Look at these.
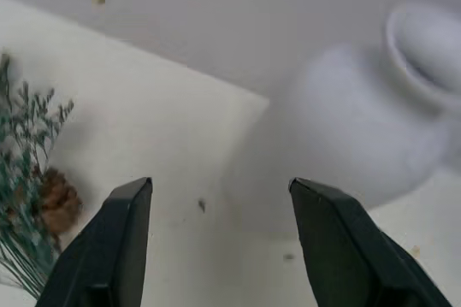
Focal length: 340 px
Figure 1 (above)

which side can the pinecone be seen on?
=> Left.
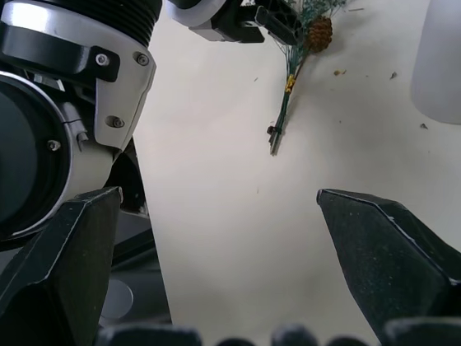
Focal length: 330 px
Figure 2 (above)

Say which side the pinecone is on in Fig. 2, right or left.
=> Right.
